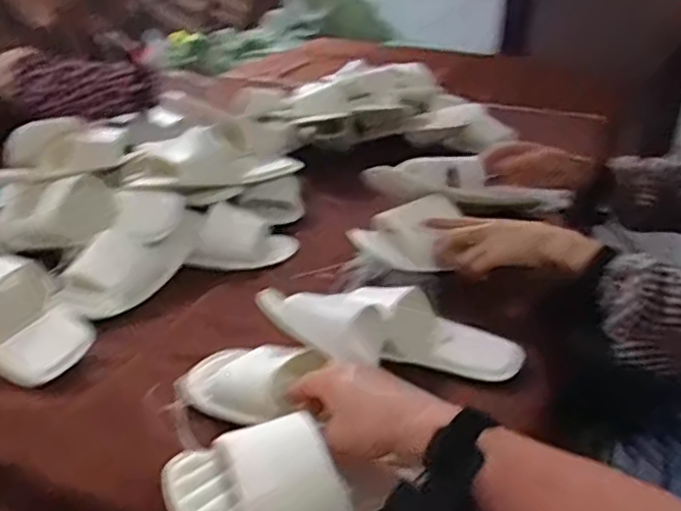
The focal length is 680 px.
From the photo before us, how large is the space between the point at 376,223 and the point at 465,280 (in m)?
0.149

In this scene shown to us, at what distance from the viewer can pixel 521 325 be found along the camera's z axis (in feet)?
2.693

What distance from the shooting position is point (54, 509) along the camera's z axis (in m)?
0.558

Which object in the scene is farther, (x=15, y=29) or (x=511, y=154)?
(x=15, y=29)

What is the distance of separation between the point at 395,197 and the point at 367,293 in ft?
0.823

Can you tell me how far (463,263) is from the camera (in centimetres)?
82.6

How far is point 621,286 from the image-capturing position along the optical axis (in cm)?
73.7

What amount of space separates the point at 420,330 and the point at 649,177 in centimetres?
45.9

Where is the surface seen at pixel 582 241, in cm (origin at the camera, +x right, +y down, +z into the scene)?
(26.5, -1.5, 75.1)

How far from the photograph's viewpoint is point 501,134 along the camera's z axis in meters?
1.279

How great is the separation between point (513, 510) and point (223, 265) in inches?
19.76

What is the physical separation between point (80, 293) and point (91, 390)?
0.176 m

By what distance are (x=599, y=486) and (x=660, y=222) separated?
0.660 meters

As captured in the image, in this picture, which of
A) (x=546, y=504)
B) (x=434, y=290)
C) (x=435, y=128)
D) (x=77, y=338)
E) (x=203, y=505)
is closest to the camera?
(x=546, y=504)

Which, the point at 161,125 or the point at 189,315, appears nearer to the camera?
the point at 189,315

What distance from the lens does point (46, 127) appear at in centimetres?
95.9

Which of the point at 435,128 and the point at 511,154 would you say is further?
the point at 435,128

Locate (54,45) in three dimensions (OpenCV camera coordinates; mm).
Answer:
(-615, -452, 1459)

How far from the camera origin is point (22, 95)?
1.139 metres

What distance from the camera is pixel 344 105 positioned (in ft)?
4.058

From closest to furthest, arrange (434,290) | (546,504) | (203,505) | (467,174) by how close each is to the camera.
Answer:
(546,504), (203,505), (434,290), (467,174)

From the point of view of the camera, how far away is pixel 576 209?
41.47 inches

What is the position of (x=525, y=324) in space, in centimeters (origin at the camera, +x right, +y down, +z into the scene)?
(22.1, 8.2, 81.7)
